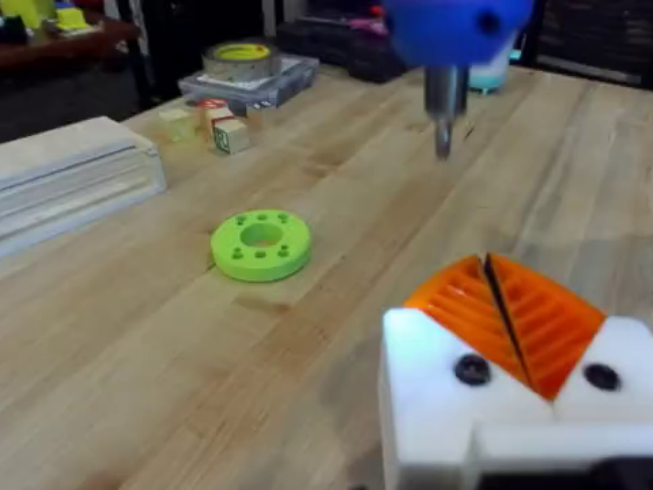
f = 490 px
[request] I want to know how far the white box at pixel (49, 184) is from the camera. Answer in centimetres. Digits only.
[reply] 49.2
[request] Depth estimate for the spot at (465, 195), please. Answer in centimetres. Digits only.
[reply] 53.8
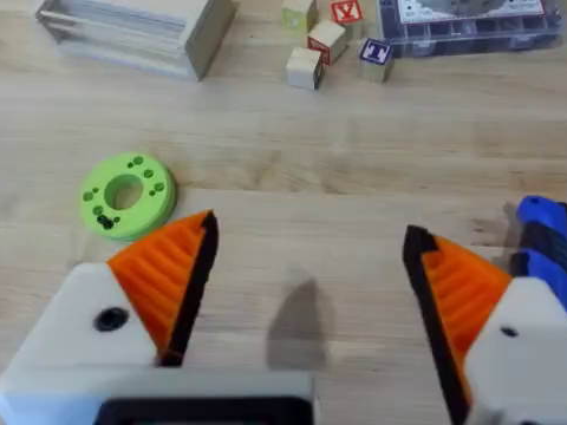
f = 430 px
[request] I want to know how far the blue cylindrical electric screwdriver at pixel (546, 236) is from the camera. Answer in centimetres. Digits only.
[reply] 34.7
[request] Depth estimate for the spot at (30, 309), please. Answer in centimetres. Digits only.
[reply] 40.7
